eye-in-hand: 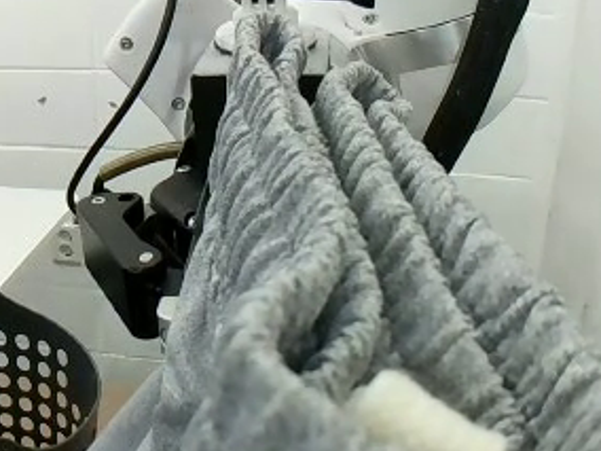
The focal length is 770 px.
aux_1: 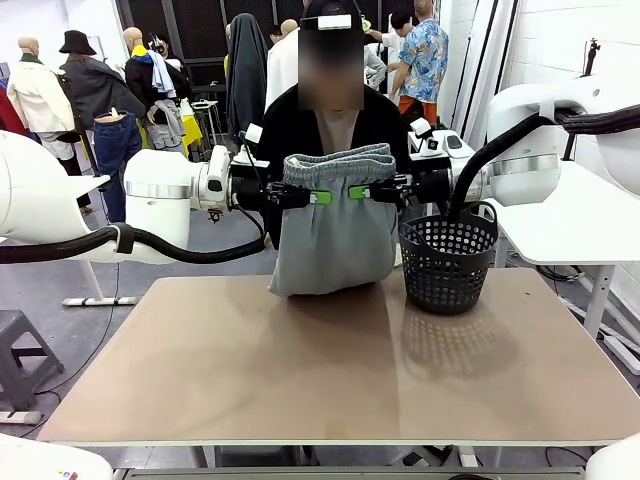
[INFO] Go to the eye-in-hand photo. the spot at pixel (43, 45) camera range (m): 1.73
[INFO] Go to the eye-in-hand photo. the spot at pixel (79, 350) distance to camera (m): 0.56
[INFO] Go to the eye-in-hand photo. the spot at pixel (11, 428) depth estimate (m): 0.63
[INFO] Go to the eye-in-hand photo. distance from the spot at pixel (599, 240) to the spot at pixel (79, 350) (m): 1.54
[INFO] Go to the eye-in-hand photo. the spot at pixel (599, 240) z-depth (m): 1.80
